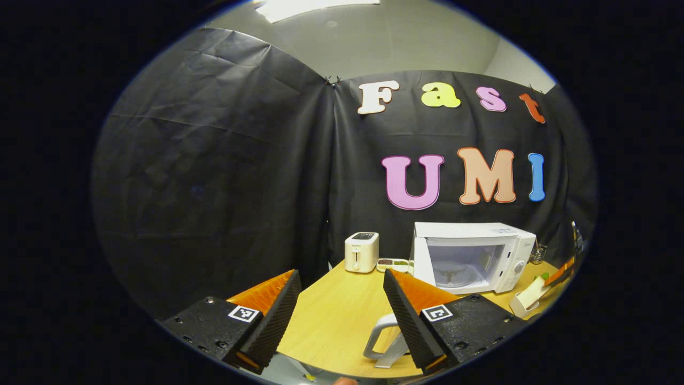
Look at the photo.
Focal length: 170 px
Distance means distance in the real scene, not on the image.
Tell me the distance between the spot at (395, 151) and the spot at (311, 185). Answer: 462 millimeters
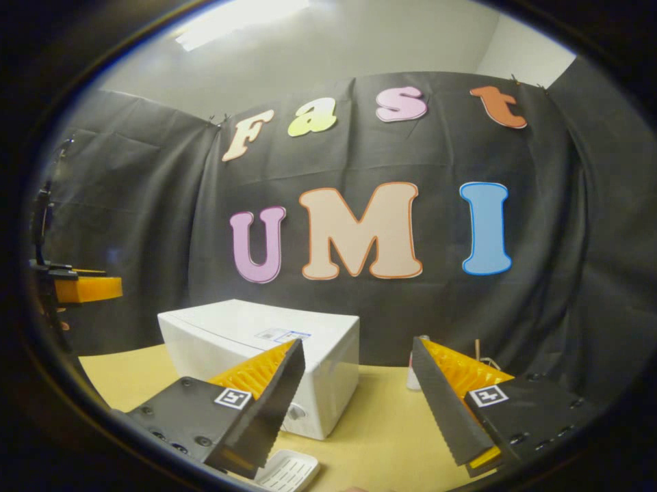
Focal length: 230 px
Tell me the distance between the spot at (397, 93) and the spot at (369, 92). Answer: 115 millimeters
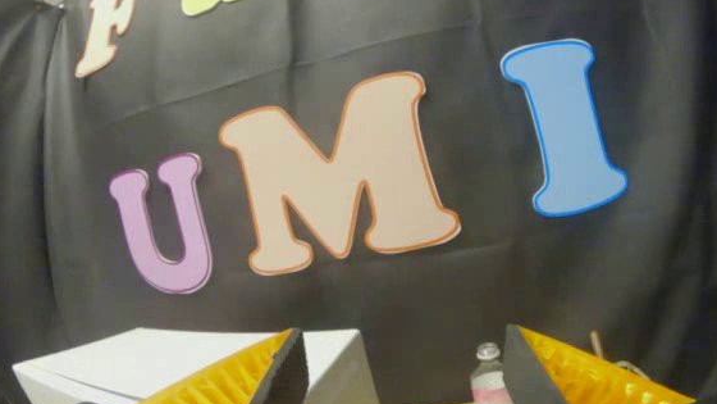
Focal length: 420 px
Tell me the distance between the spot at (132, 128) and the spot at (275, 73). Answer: 386 millimeters
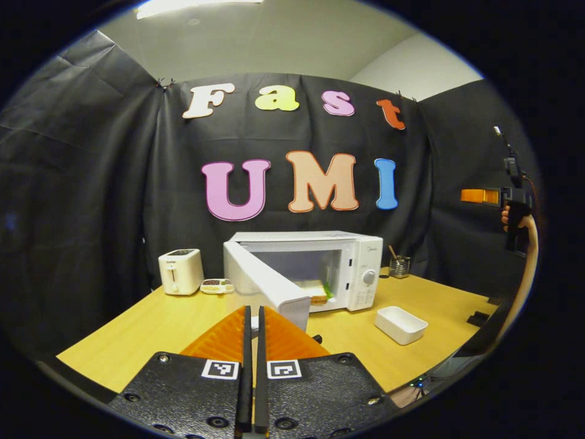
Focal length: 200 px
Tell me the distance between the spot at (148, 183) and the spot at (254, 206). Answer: 533 millimeters
